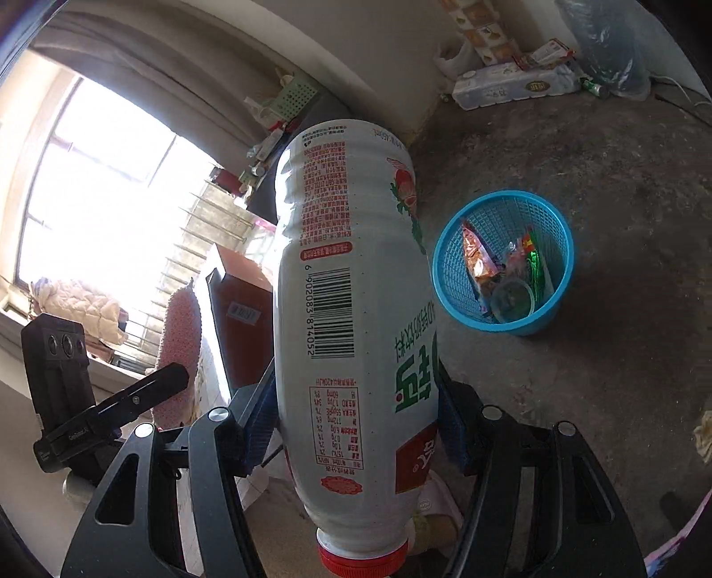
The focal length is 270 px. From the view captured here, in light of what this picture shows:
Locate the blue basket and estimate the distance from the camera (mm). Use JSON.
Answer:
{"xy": [552, 231], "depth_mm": 366}

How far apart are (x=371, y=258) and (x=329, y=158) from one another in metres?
0.043

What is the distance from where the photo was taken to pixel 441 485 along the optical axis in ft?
1.557

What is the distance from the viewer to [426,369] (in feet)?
0.277

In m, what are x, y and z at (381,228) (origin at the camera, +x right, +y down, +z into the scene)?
(0.009, -0.021, 0.086)

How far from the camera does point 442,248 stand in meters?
0.488

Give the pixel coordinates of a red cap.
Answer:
[363, 558]

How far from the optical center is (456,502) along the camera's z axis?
44.0 centimetres

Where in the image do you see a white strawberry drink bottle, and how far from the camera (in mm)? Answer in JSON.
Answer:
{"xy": [351, 311], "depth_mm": 79}

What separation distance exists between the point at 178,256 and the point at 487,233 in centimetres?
234.8

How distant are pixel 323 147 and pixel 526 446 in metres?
0.125

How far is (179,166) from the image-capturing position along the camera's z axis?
169.4 centimetres

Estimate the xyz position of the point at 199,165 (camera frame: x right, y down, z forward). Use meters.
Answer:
(-1.241, -1.036, 1.775)

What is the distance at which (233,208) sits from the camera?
2106 millimetres

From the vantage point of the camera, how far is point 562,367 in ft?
1.338

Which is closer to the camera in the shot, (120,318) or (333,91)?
(333,91)

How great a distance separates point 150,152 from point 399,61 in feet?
6.554

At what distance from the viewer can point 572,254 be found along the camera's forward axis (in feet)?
0.992

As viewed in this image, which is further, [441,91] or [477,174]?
[441,91]

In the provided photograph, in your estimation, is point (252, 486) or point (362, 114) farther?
point (362, 114)
